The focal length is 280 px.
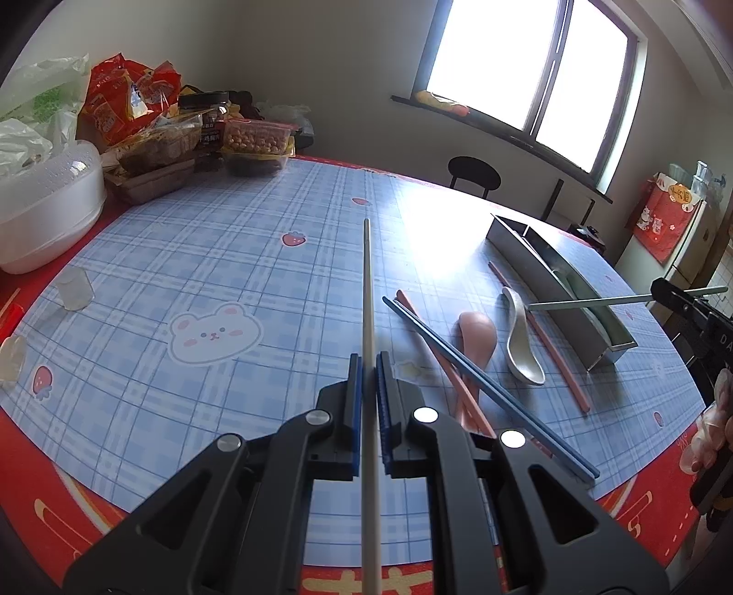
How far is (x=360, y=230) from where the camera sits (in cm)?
32.7

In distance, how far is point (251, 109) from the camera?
0.807 meters

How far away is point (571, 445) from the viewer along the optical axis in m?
0.153

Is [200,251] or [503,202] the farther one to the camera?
[503,202]

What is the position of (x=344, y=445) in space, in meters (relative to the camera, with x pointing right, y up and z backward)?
(-0.006, -0.042, -0.070)

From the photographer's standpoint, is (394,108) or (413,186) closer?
(413,186)

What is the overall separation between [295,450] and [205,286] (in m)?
0.182

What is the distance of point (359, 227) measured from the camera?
1.098ft

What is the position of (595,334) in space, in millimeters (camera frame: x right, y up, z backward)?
(235, -42, -216)

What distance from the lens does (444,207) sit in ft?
1.580

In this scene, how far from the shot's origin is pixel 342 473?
64 millimetres

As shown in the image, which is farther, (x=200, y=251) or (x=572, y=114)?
(x=572, y=114)

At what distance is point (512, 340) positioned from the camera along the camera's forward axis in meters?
0.212

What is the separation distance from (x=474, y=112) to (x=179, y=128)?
4.537 feet

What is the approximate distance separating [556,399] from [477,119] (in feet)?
4.392

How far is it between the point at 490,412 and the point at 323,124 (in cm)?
126.6

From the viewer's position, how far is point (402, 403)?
8.9cm

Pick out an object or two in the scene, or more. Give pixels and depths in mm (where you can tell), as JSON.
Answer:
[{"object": "white lidded container", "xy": [46, 202]}, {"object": "pink chopstick", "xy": [454, 366], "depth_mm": 183}, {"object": "black chair", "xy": [474, 172], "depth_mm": 1080}, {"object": "table", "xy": [229, 238], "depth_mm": 256}, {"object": "white spoon", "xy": [522, 339], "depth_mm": 215}, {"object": "metal tray", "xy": [577, 316], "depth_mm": 244}]
